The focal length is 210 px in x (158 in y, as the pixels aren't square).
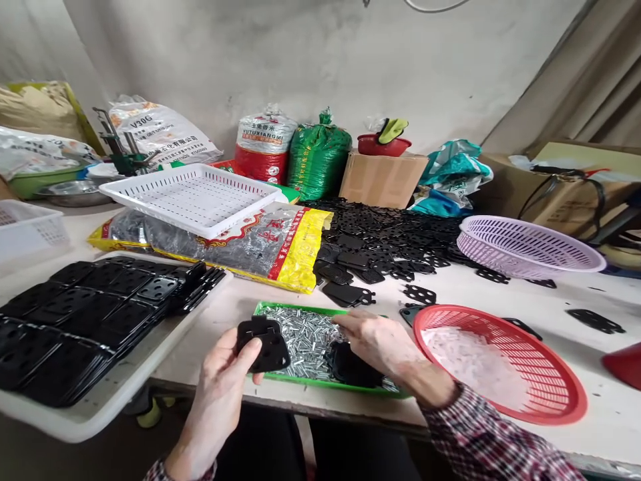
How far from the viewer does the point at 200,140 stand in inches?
42.27

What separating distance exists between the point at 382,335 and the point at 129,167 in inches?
46.39

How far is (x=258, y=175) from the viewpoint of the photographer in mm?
1072

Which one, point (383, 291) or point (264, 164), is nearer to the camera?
point (383, 291)

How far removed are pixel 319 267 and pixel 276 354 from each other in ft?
1.054

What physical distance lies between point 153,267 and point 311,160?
89.7cm

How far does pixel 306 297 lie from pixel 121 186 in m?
0.597

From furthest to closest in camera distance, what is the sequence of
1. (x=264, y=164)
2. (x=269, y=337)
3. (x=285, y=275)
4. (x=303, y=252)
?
(x=264, y=164), (x=303, y=252), (x=285, y=275), (x=269, y=337)

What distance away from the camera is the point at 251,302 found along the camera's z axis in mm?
437

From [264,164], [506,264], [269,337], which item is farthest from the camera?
[264,164]

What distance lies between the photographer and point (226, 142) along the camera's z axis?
1.204m

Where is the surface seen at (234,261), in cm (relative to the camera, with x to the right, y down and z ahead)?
(-19.7, 6.4, 45.9)

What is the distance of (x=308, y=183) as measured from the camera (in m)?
1.054

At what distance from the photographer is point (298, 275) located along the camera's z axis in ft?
1.525

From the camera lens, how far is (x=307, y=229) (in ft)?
1.805

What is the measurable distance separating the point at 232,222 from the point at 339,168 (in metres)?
0.783

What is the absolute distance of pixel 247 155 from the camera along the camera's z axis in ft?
3.460

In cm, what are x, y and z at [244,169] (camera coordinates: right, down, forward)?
(-39.9, -49.8, 105.8)

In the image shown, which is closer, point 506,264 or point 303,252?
point 303,252

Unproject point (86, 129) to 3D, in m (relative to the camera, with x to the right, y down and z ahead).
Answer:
(-1.471, -0.932, 1.108)

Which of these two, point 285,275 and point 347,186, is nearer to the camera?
point 285,275

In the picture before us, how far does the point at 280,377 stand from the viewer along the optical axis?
29.5 centimetres

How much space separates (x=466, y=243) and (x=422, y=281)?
0.245 metres
